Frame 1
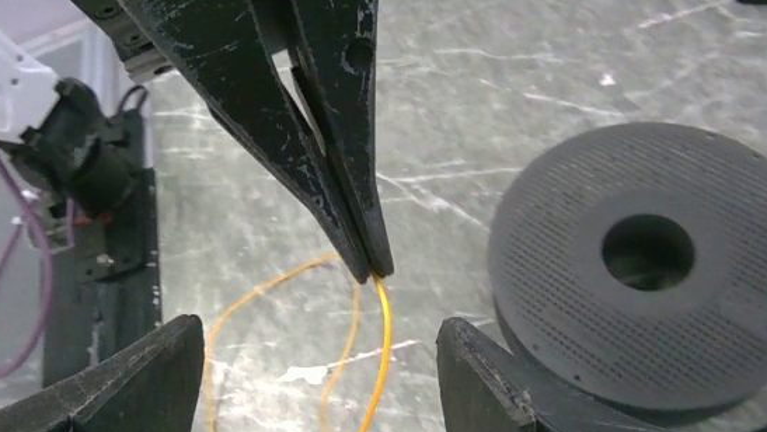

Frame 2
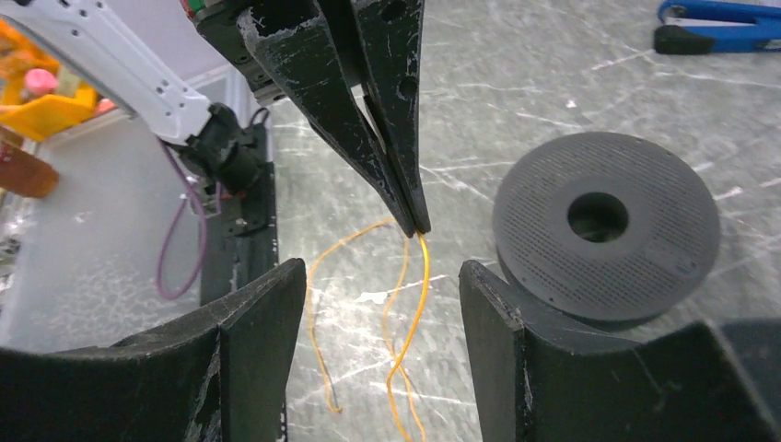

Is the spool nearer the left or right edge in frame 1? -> right
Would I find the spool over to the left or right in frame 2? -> right
